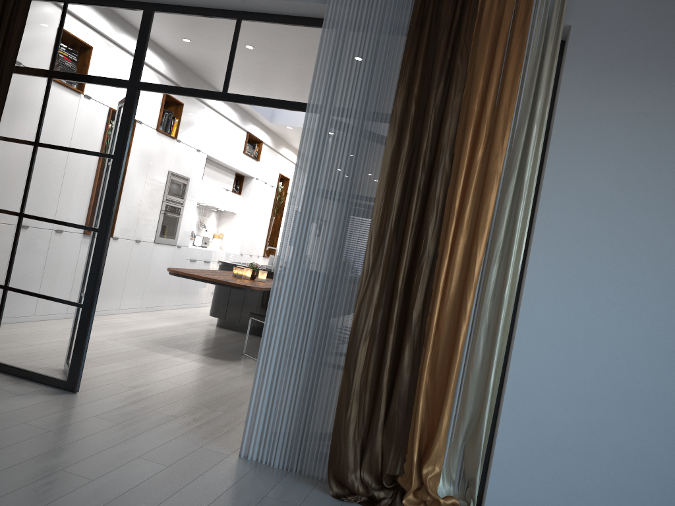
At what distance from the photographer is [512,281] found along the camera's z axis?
10.1 ft

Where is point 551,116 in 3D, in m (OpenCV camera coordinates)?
(1.23, -0.69, 3.36)

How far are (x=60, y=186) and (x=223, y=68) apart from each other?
1.42 metres

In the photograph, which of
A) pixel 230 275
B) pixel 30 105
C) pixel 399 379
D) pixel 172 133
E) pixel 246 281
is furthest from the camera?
pixel 172 133

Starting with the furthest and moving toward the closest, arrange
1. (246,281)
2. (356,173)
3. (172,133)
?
1. (172,133)
2. (246,281)
3. (356,173)

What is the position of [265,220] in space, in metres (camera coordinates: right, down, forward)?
(-1.44, -0.35, 11.78)

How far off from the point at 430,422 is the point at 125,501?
152cm

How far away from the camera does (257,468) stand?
323 cm

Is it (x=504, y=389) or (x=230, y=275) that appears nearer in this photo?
(x=504, y=389)

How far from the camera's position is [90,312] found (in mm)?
3920

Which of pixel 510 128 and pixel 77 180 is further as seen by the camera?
pixel 77 180

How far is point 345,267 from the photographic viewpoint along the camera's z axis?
10.9 feet

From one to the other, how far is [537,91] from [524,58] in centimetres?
20

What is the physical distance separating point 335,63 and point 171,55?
4.13 ft

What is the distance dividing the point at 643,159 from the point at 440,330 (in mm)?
1377

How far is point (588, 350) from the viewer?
3.02 metres

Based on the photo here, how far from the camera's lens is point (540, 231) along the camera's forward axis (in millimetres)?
3121

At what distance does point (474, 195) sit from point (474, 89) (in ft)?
1.88

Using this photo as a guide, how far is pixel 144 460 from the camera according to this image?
3.04 metres

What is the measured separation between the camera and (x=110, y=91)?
4.04 m

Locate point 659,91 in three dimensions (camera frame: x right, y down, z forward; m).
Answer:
(1.68, -0.76, 3.04)

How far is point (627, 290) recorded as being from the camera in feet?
9.85

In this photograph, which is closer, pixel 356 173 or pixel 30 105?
pixel 356 173
